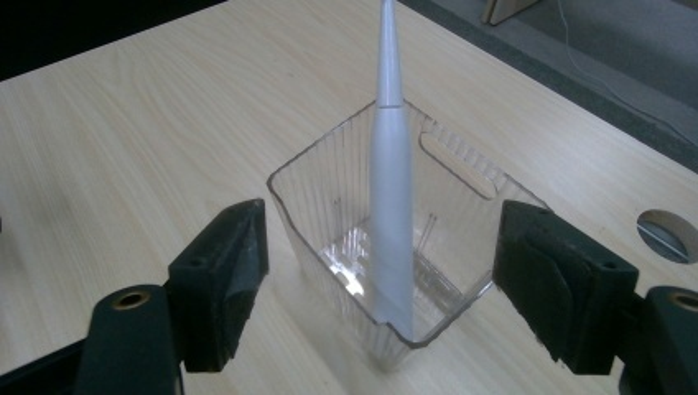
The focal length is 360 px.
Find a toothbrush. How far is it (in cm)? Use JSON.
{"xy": [390, 145], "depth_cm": 19.2}
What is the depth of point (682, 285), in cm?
26.3
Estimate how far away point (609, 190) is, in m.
0.310
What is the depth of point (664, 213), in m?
0.299
